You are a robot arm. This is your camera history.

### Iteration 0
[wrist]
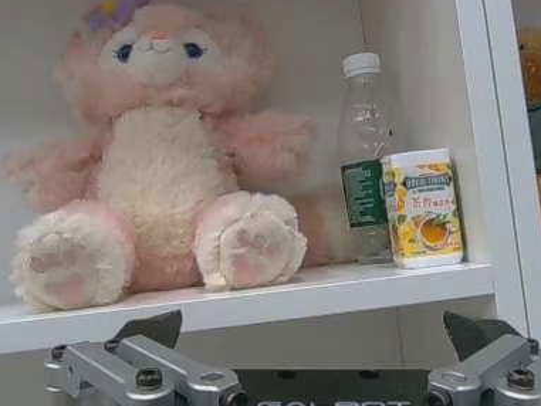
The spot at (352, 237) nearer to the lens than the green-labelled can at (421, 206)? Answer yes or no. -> no
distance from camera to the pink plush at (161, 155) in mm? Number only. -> 436

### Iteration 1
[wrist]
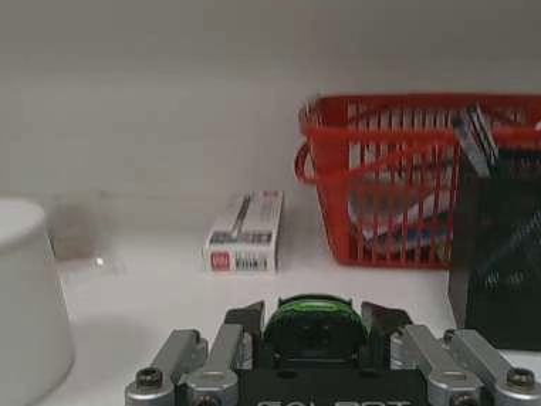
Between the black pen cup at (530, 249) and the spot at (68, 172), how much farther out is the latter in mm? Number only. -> 330
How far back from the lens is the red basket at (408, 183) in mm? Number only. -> 399

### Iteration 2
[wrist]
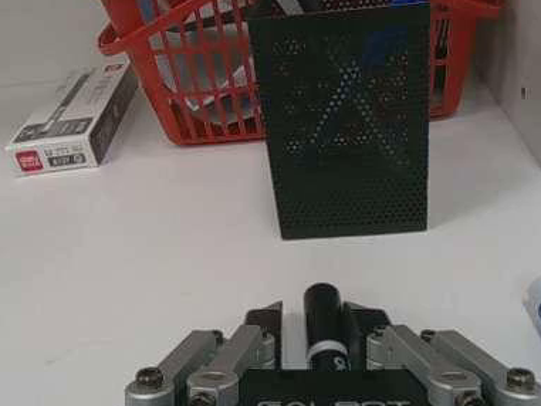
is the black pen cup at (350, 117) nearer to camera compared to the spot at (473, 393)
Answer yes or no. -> no

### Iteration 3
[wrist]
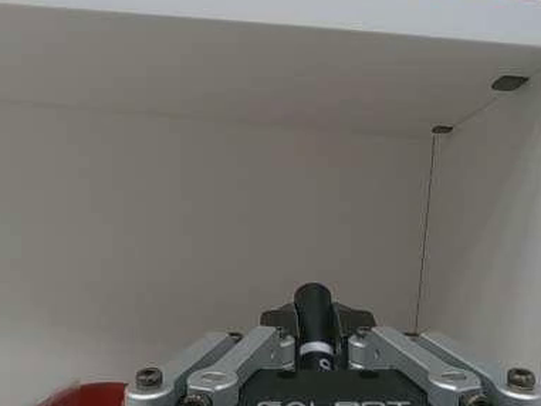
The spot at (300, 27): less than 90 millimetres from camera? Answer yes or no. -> no

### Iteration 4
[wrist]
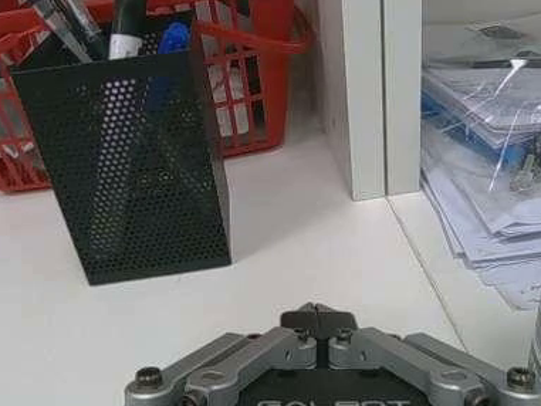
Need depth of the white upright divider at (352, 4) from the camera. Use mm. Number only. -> 253
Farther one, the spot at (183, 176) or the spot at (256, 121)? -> spot at (256, 121)
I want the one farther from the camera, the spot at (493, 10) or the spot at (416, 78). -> spot at (493, 10)
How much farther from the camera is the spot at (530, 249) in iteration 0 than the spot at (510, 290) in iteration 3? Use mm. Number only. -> 116
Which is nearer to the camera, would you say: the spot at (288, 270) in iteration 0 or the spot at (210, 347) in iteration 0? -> spot at (288, 270) in iteration 0
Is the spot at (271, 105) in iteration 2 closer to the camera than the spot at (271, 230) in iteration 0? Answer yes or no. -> yes
